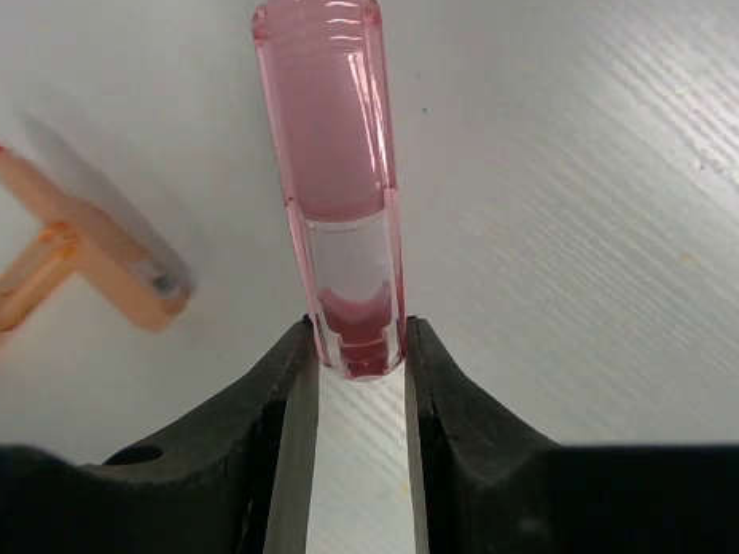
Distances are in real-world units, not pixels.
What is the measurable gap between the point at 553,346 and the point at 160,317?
0.409ft

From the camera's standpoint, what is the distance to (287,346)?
0.408 ft

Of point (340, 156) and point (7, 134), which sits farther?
point (7, 134)

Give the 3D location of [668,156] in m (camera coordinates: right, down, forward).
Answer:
(0.089, -0.036, 0.184)

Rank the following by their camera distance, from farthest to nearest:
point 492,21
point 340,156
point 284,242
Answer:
point 284,242, point 492,21, point 340,156

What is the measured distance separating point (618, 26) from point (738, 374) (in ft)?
0.37

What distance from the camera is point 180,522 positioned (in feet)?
0.17

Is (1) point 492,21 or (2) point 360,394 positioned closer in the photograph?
(1) point 492,21

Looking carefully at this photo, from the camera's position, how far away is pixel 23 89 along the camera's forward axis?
21.0 cm

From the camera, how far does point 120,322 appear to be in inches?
8.67

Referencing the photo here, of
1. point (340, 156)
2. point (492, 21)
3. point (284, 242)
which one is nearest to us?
point (340, 156)

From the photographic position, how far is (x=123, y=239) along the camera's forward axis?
0.685 feet

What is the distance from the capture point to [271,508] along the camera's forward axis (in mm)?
86

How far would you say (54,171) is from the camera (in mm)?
213

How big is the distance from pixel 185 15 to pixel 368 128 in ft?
0.35

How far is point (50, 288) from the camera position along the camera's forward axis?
21.5cm

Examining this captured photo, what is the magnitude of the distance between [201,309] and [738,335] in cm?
17.2

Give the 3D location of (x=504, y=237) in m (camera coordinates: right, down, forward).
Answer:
(0.042, -0.012, 0.195)

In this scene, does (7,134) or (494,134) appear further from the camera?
(7,134)

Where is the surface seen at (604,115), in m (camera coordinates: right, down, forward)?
(0.070, -0.048, 0.184)

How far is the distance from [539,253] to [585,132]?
0.04 m

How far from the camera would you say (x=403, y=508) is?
21.7 centimetres

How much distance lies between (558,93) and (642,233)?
1.96 inches
